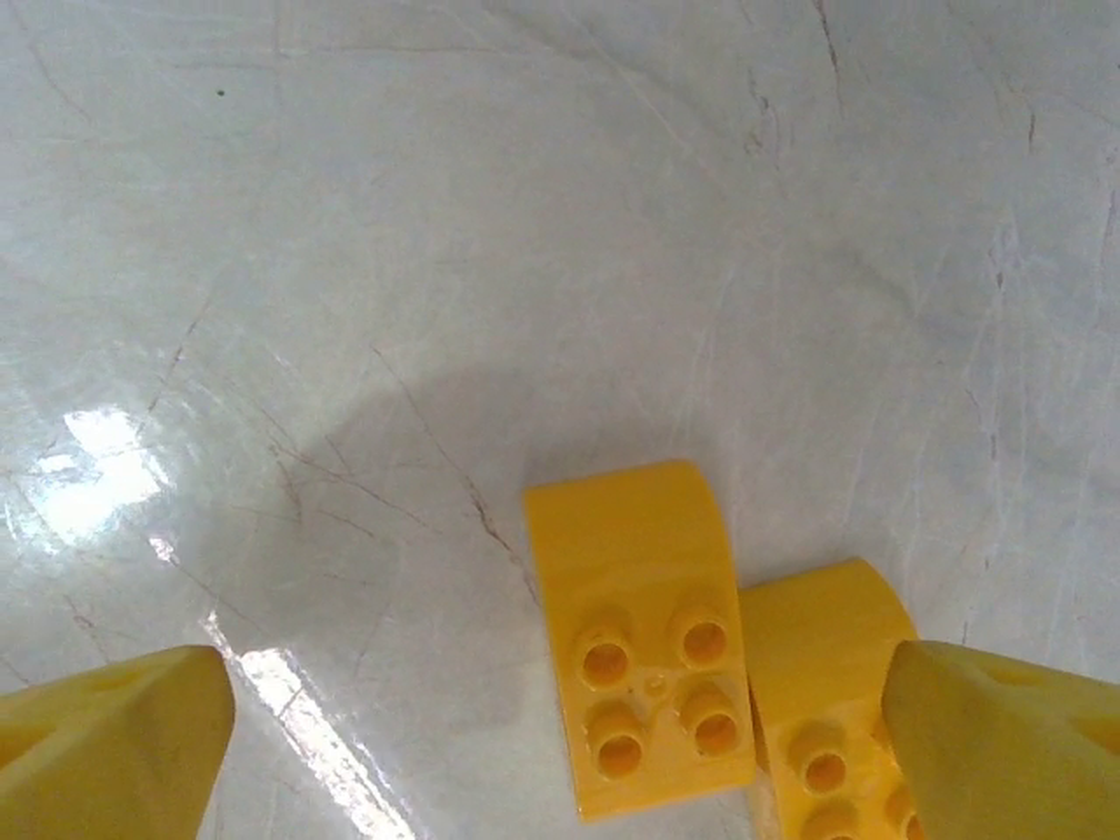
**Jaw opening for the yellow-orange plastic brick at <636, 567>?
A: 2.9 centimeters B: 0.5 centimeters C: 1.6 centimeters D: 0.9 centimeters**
A

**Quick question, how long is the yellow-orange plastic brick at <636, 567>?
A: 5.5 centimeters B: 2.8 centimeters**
A

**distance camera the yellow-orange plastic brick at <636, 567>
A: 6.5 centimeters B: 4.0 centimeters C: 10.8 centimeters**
C

